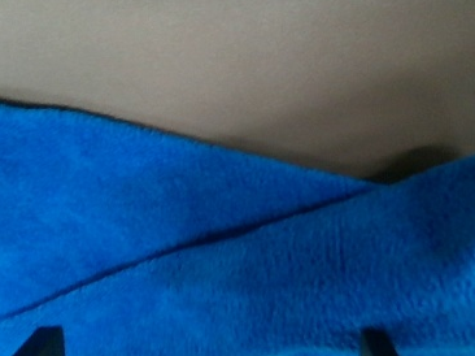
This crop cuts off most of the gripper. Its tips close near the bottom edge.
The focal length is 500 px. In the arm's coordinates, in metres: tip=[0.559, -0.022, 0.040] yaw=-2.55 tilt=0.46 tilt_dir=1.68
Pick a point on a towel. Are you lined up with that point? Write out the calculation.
Towel: pixel (190, 263)
Where the gripper would land: (226, 313)
Error right in the image ~ -0.018 m
Error up in the image ~ 0.005 m
Image right, in the arm's axes = (cos(yaw), sin(yaw)) = (cos(-2.55), sin(-2.55)) = (-0.830, -0.558)
Image up, in the arm's axes = (-sin(yaw), cos(yaw)) = (0.558, -0.830)
Move = error right * image right + error up * image up = -0.018 * (-0.830, -0.558) + 0.005 * (0.558, -0.830) = (0.018, 0.006) m
New position = tip + move = (0.559, -0.022) + (0.018, 0.006) = (0.577, -0.016) m
Distance to move = sqrt(0.018**2 + 0.006**2) = 0.019 m
Lined up (within 0.02 m)? 0.019 < 0.02, so yes
